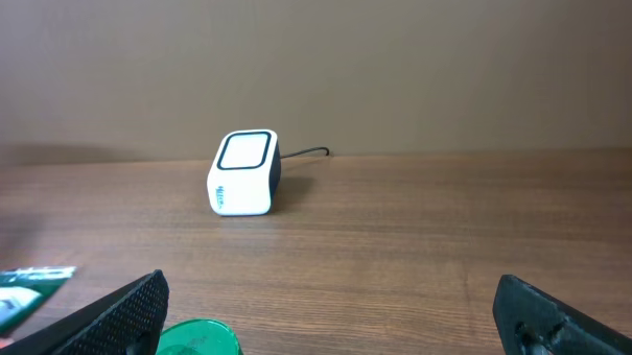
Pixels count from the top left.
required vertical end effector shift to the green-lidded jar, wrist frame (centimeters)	down by 11
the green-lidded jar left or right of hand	left
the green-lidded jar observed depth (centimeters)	21
